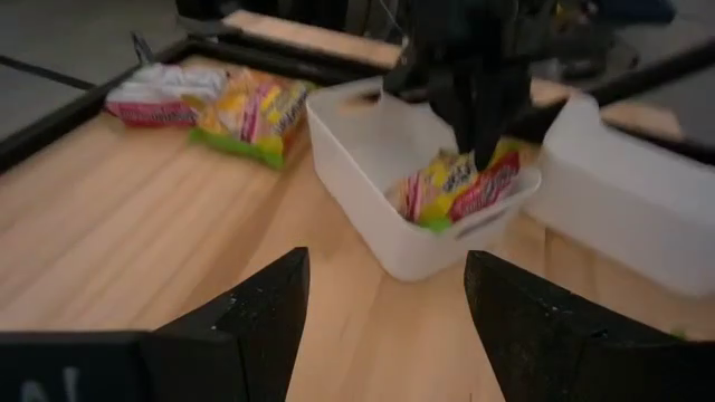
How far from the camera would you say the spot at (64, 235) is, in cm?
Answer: Roughly 31.8 centimeters from the viewpoint.
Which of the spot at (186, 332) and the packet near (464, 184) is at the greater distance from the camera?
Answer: The packet near (464, 184) is more distant.
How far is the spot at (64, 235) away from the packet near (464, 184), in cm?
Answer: approx 35.1 centimeters
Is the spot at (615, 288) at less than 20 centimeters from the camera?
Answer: No.
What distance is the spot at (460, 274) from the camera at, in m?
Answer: It's about 0.324 meters away.
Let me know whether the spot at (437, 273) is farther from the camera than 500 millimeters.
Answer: No.
